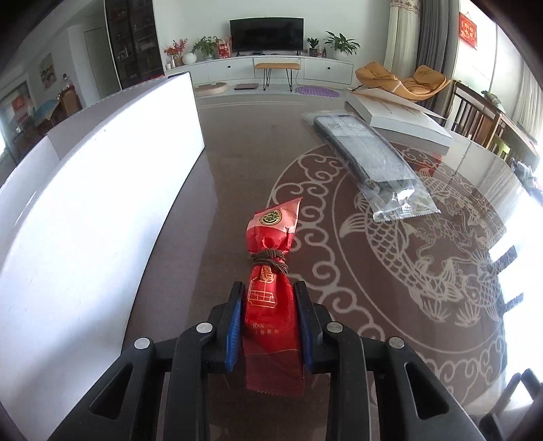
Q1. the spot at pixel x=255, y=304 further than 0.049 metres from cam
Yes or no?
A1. yes

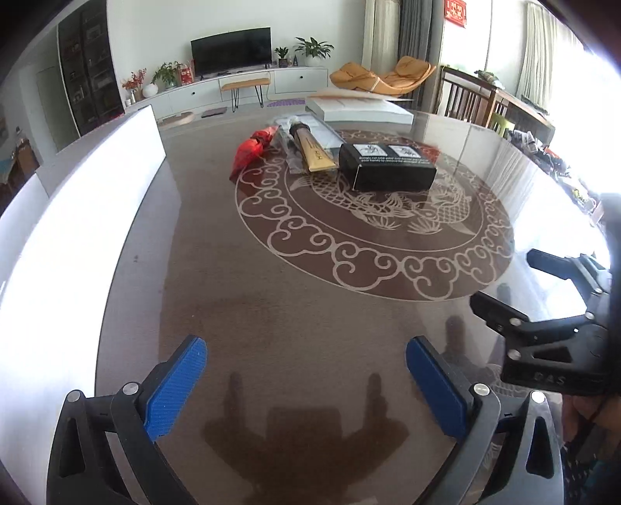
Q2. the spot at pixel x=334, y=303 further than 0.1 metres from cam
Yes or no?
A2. yes

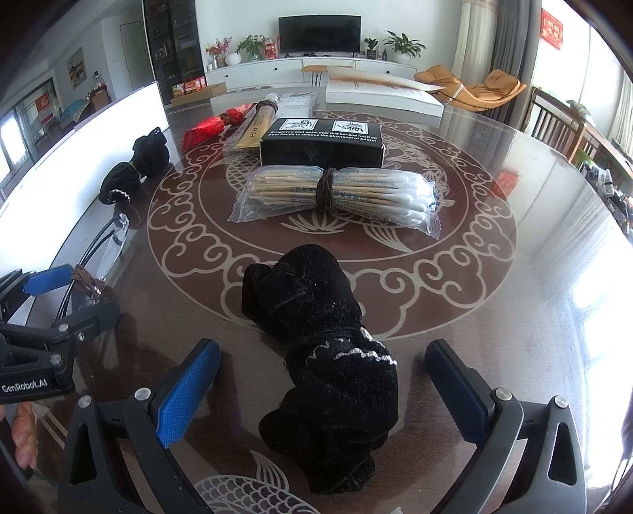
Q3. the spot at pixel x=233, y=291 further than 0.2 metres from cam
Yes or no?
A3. no

